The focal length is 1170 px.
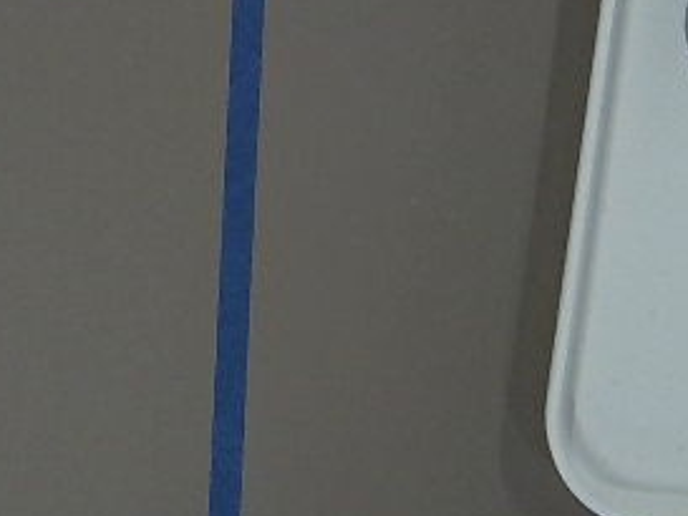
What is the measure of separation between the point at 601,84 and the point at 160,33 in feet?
0.457

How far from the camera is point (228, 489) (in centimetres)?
37.4

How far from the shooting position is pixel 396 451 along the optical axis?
0.379 meters

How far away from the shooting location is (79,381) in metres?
0.366

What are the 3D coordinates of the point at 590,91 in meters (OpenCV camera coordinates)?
(0.078, -0.053, 0.368)

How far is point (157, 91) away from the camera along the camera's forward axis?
0.360 metres

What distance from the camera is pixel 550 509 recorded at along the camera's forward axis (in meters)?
0.387

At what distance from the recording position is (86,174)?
36.0 centimetres

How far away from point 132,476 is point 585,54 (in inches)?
7.71

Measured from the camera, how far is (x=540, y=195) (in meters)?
0.377

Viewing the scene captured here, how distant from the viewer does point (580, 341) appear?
0.380 m

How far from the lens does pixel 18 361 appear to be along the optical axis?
14.29 inches

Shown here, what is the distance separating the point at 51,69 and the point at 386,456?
160 millimetres

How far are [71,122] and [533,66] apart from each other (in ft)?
0.481

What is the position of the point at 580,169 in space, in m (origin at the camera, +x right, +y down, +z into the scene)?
(0.075, -0.028, 0.370)

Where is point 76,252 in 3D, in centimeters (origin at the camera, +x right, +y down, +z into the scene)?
(-8.2, -0.2, 36.2)

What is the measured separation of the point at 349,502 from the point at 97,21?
0.170 metres

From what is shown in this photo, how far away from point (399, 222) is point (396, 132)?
2.9 cm
